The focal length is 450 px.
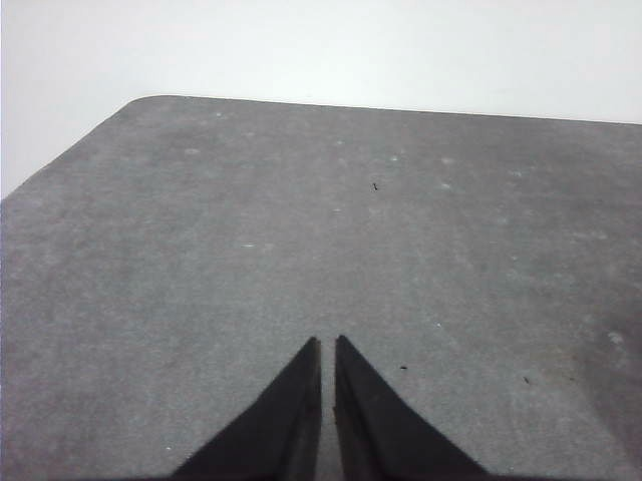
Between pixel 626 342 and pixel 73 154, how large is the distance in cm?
55.0

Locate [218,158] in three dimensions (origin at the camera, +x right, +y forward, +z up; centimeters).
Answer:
(-12.7, 52.5, 9.5)

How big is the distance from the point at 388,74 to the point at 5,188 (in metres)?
0.665

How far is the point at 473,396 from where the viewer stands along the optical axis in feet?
0.853

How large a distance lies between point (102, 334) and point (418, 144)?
44.6 centimetres

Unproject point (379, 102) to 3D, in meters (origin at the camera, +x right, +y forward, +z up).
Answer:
(0.081, 0.719, 0.218)

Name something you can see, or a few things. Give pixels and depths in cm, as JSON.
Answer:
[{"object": "desk", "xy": [302, 230], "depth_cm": 40.1}]

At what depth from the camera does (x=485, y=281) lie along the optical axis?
353 millimetres

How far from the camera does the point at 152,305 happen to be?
308 mm

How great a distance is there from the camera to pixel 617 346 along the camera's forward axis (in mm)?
300

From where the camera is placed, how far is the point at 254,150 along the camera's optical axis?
55.1cm

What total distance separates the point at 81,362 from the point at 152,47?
550 millimetres

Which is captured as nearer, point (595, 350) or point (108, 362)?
point (108, 362)

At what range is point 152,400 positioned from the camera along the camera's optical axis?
0.245 m

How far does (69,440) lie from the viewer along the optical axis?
8.79 inches

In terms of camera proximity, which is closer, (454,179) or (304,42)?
(454,179)

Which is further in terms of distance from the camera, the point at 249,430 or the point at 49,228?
the point at 49,228

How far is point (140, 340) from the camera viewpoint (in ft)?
0.924
